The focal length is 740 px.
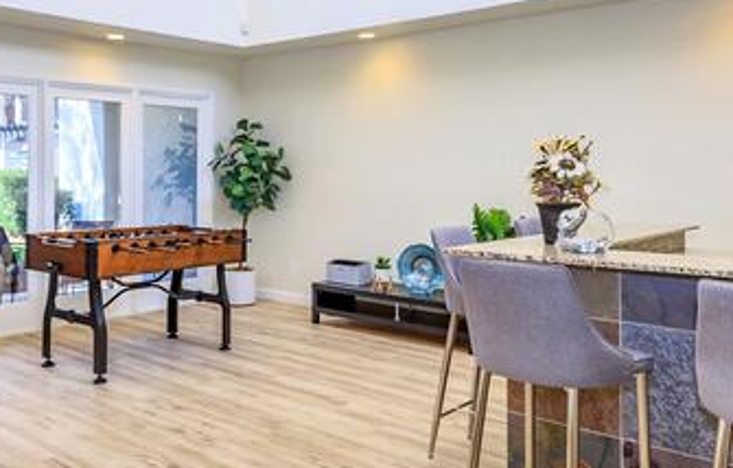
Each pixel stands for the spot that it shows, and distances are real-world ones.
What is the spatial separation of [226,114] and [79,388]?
390 cm

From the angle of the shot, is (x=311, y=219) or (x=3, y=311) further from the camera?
(x=311, y=219)

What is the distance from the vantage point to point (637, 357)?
252cm

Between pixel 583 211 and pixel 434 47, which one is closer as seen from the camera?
pixel 583 211

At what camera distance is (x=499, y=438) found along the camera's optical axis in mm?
3886

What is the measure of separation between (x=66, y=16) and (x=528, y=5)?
11.2 ft

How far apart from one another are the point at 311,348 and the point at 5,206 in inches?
107

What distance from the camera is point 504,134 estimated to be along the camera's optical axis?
6.13 m

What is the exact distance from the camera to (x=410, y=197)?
6.64 metres

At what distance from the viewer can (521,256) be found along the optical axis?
9.12 ft

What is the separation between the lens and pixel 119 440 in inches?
139

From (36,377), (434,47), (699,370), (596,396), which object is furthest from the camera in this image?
(434,47)

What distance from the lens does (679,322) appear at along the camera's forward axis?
2.68 metres

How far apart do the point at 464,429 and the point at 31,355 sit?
308 centimetres

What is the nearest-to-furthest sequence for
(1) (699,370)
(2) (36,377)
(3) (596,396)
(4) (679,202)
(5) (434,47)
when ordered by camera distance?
1. (1) (699,370)
2. (3) (596,396)
3. (2) (36,377)
4. (4) (679,202)
5. (5) (434,47)

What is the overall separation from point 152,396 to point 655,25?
13.7 ft

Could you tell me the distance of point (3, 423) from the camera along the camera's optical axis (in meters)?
3.66

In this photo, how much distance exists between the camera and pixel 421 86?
6.54 meters

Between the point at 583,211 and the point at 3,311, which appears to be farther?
the point at 3,311

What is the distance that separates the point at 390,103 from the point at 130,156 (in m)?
2.42

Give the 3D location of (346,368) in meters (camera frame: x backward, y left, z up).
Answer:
(-5.10, 0.15, -0.90)

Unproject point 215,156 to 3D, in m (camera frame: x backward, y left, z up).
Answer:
(-7.41, 1.55, 0.79)

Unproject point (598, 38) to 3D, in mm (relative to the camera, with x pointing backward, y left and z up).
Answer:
(-5689, -1626, 1420)
